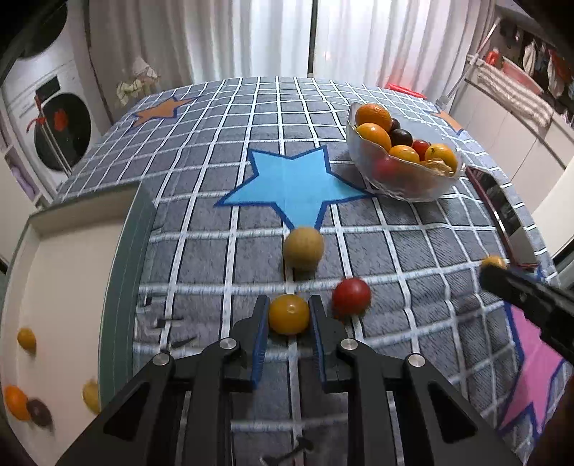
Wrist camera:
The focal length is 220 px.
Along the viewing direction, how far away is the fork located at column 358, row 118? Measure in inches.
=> I can't answer that: there isn't a fork in the photo.
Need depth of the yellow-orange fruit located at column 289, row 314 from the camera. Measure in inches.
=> From the look of it, the yellow-orange fruit located at column 289, row 314 is 4.3 inches from the camera.
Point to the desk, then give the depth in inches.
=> column 201, row 201, 6.8 inches
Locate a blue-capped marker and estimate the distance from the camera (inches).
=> This photo doesn't show any blue-capped marker.
